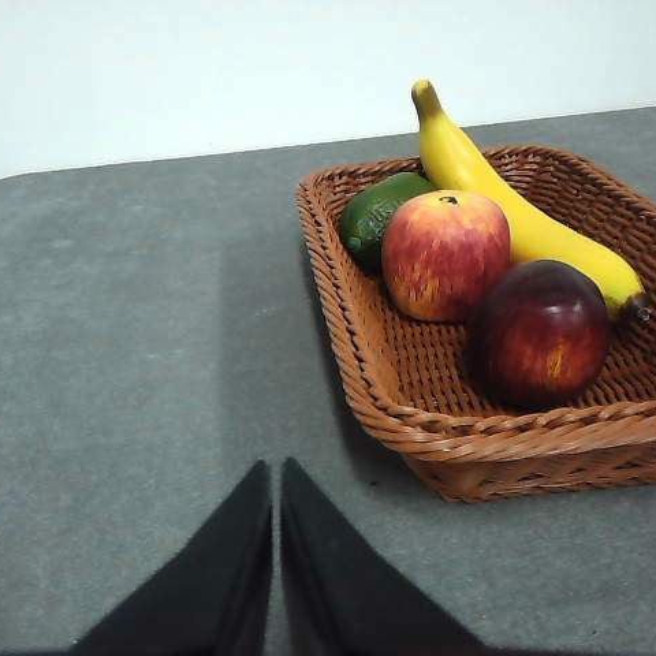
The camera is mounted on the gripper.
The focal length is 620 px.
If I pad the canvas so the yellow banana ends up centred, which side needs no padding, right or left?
Left.
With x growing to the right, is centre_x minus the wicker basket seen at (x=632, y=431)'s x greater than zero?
No.
